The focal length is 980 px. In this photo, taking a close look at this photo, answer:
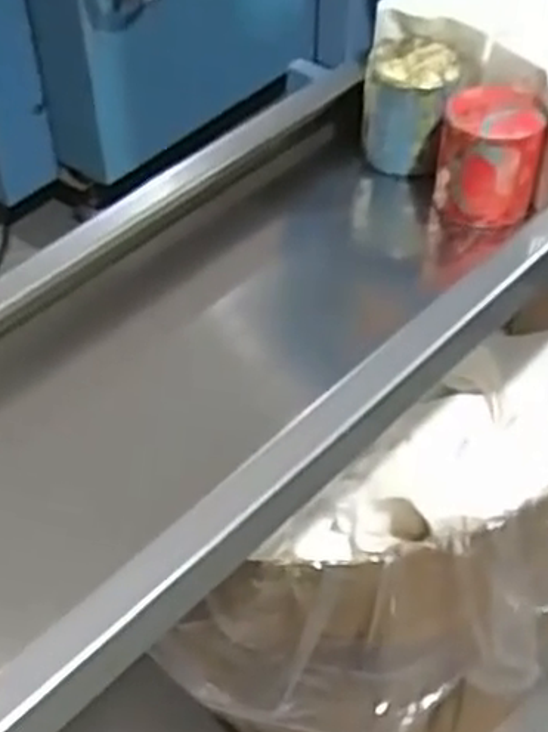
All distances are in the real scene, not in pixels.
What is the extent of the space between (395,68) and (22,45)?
1.320 meters

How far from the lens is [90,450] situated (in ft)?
2.887

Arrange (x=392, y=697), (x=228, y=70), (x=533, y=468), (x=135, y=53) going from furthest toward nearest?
1. (x=228, y=70)
2. (x=135, y=53)
3. (x=533, y=468)
4. (x=392, y=697)

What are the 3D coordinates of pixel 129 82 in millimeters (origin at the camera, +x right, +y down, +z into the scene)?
(-303, -584, 2121)

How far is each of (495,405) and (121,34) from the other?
1270mm

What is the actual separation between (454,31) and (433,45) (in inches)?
0.82

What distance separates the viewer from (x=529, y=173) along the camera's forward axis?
34.60 inches

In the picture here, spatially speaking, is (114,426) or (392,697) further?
(392,697)

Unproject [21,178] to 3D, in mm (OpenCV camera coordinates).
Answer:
(-558, -409, 2211)

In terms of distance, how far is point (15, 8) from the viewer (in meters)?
1.972

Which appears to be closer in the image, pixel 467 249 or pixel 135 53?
pixel 467 249

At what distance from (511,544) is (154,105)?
1.558 meters

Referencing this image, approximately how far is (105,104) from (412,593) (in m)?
1.480

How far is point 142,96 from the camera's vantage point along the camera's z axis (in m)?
2.175

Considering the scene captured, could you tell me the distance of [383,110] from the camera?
93.6 cm

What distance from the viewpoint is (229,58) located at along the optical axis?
7.567 feet

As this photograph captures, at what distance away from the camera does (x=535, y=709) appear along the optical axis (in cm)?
141.6

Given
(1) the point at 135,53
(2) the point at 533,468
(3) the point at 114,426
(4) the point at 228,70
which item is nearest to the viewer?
(3) the point at 114,426

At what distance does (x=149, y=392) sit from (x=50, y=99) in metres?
1.378

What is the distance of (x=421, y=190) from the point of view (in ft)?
3.168

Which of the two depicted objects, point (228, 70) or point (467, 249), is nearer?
point (467, 249)

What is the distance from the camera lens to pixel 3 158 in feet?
7.048

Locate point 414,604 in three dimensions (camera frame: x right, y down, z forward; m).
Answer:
(0.134, 0.227, 0.923)
